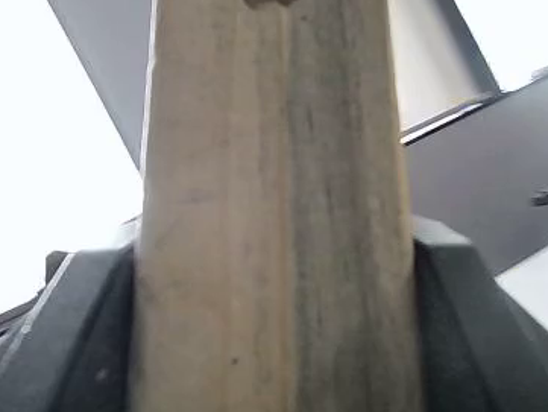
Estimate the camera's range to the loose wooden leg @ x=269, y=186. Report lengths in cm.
7.0cm
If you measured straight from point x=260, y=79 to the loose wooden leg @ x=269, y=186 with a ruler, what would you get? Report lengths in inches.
0.7in
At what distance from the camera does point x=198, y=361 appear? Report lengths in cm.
6.5cm
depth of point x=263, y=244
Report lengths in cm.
6.8cm
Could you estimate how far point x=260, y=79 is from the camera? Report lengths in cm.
7.4cm
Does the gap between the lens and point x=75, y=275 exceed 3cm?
yep
